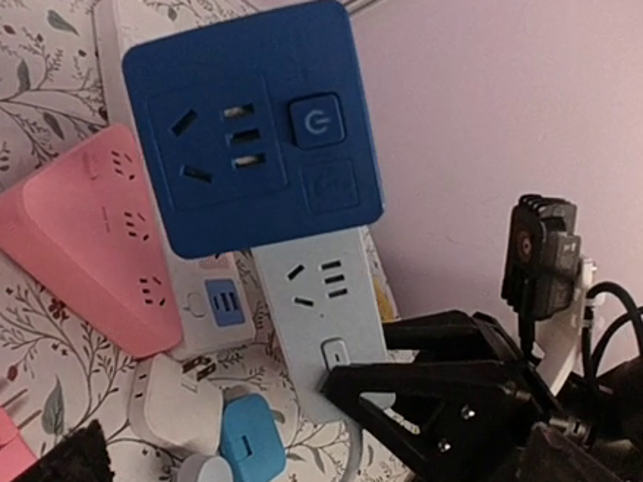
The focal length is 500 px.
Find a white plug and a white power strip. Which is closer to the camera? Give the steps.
White plug: at (175, 408), depth ≈ 27.7 cm
White power strip: at (317, 283), depth ≈ 19.6 cm
Comparison: 19.6 < 27.7
Closer to the camera: white power strip
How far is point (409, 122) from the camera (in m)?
0.83
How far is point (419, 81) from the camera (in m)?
0.83
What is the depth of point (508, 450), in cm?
19.7
